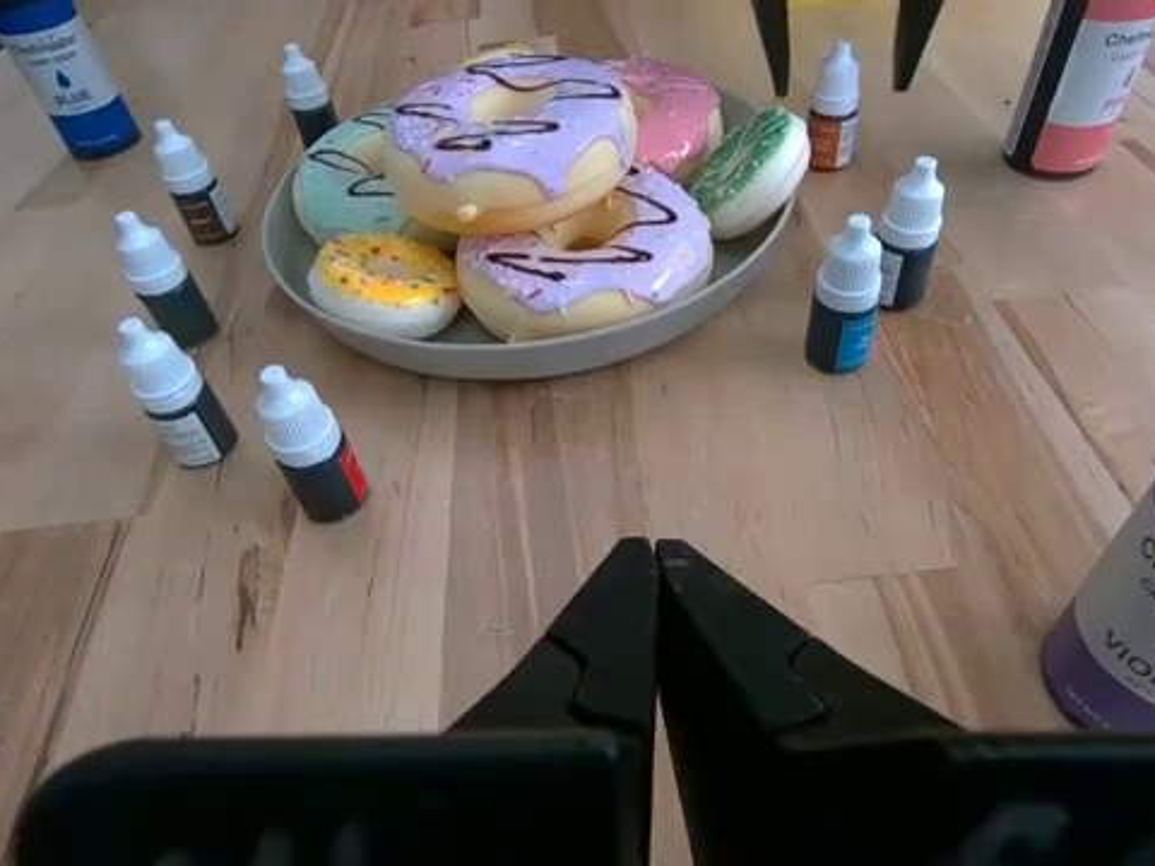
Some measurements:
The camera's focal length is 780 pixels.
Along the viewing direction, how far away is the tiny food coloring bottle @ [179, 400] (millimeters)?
Approximately 216 mm.

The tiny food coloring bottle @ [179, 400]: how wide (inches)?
Approximately 0.7 in.

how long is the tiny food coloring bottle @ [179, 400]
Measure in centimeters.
Approximately 4.8 cm.

